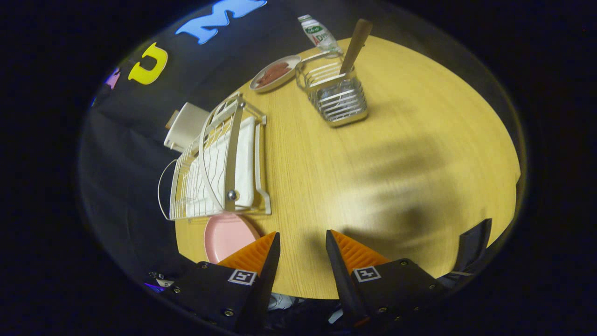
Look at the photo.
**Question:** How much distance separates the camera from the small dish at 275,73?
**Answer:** It's roughly 39.4cm from the lens.

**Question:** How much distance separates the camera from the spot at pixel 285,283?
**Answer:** It's roughly 19.4cm from the lens.

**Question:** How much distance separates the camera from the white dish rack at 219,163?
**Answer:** It's roughly 37.6cm from the lens.

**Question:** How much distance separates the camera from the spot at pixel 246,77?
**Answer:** It's roughly 54.6cm from the lens.

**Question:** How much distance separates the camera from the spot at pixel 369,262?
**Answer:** It's roughly 7.9cm from the lens.

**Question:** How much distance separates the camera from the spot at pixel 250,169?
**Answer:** It's roughly 27.8cm from the lens.

